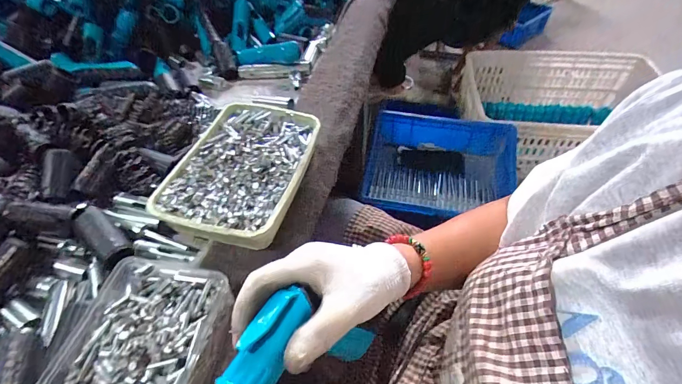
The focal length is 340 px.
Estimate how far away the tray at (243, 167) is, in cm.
41.2
